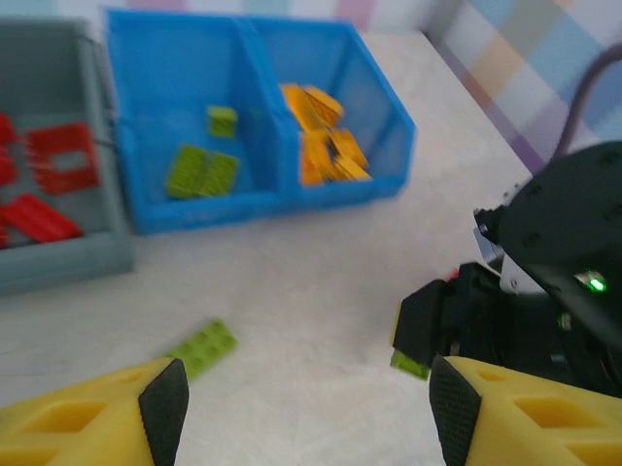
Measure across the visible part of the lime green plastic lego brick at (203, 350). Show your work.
Real size ≈ 3.1 cm
Edge pixels: (193, 336), (213, 364)
Size in the image = √((213 − 193)² + (364 − 336)²) = 34 px
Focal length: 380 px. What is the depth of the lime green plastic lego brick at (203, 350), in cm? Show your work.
Distance = focal length × real size ÷ size in the image = 380 × 3.1 ÷ 34 = 34.6 cm
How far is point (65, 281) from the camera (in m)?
0.325
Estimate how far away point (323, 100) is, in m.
0.533
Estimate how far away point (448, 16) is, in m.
0.768
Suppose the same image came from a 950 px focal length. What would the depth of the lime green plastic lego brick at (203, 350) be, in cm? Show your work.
Distance = focal length × real size ÷ size in the image = 950 × 3.1 ÷ 34 = 86.6 cm
